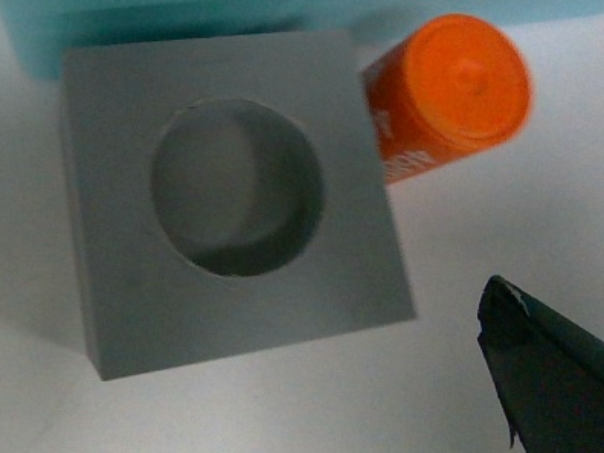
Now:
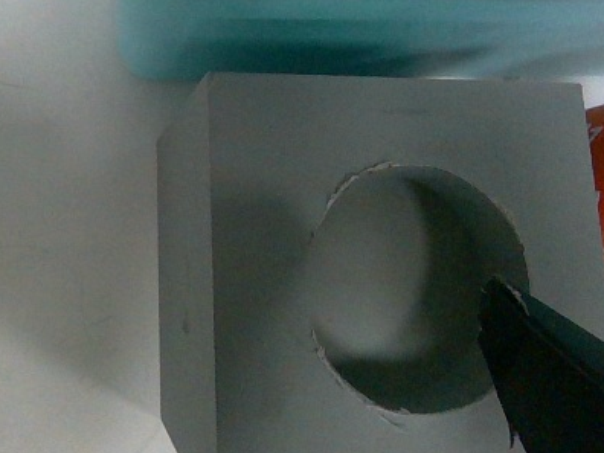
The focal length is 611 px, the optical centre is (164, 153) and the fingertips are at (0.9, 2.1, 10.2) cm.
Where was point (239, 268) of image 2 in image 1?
[98, 189]
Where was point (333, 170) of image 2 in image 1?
[162, 108]
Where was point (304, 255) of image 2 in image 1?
[146, 173]
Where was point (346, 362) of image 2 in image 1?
[196, 251]
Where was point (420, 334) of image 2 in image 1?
[256, 227]
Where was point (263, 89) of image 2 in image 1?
[104, 57]
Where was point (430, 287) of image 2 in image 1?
[261, 193]
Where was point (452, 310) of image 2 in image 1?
[279, 207]
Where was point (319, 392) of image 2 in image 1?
[168, 268]
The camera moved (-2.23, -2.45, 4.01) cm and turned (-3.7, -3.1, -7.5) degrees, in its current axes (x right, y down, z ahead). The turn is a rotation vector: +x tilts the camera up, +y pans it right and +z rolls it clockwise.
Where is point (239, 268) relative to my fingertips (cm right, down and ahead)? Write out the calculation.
Same point in image 1: (98, 189)
Lens distortion: small
Without the rotation = (98, 189) rotated by (3.7, 3.1, 7.5) degrees = (130, 143)
Shift in y = 143 - 268 = -125 px
Pixels from centre = 143 - 153 = -10 px
Depth = (focal length · move down - pixels from centre · move ahead) / shift = (611 · (-2.45) - (-10) · 4.01) / (-125) = (-1496.95 - (-40.1)) / (-125) = -1456.85 / (-125) = 11.7 cm
Right of the camera = (x - centre x) · depth / focal length = (239 - 164) · 11.7 / 611 = 1.4 cm
Down from the camera = (y - centre y) · depth / focal length = (268 - 153) · 11.7 / 611 = 2.2 cm
From the fingertips = (right, down, depth) - fingertips = (1.4, 2.2, 11.7) - (0.9, 2.1, 10.2) = (0.5, 0.1, 1.5) cm
Between the fingers? maybe
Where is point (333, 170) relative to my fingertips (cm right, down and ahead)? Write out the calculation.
Same point in image 1: (162, 108)
Lens distortion: small
Without the rotation = (162, 108) rotated by (3.7, 3.1, 7.5) degrees = (204, 70)
Shift in x = 204 - 333 = -129 px
Pixels from centre = 204 - 164 = 40 px
Depth = (focal length · move right - pixels from centre · move ahead) / shift = (611 · (-2.23) - 40 · 4.01) / (-129) = (-1362.53 - 160.4) / (-129) = -1522.93 / (-129) = 11.8 cm
Right of the camera = (x - centre x) · depth / focal length = (333 - 164) · 11.8 / 611 = 3.3 cm
Down from the camera = (y - centre y) · depth / focal length = (170 - 153) · 11.8 / 611 = 0.3 cm
From the fingertips = (right, down, depth) - fingertips = (3.3, 0.3, 11.8) - (0.9, 2.1, 10.2) = (2.4, -1.8, 1.6) cm
Between the fingers? no
